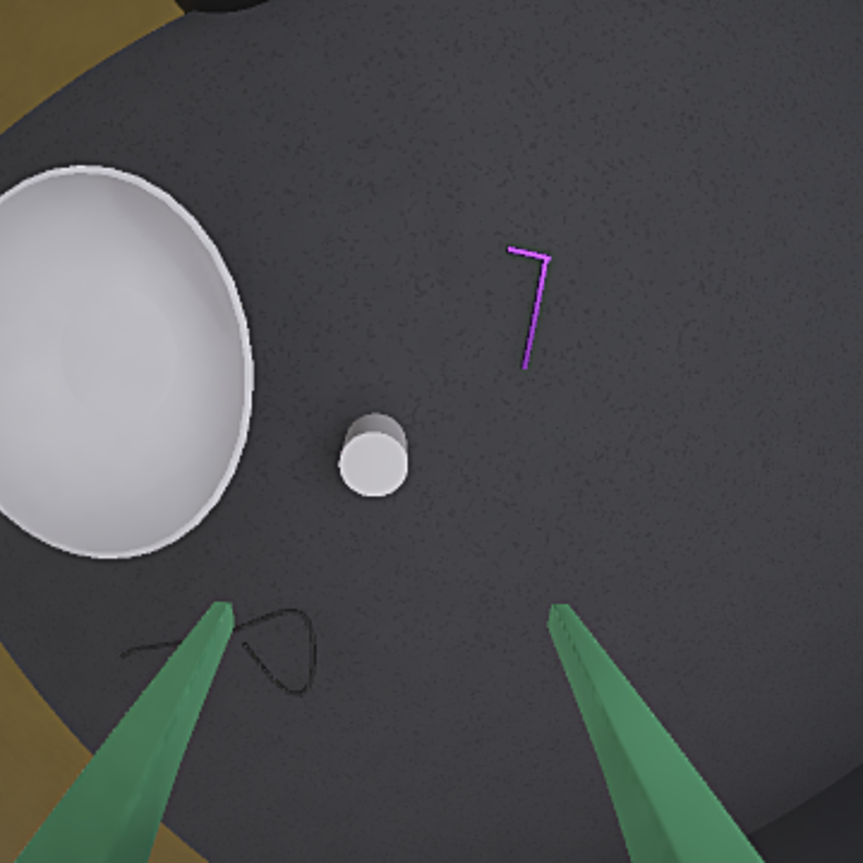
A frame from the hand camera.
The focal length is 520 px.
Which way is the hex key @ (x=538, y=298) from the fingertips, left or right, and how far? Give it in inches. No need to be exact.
Right by 3 inches
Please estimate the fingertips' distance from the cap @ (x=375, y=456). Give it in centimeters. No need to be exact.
11 centimeters
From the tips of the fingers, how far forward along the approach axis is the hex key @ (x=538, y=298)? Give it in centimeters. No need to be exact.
13 centimeters
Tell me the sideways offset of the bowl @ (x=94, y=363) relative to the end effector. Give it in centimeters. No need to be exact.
Left by 16 centimeters
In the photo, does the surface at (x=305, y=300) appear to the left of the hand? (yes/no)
Yes
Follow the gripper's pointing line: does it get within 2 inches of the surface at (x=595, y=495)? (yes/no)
No
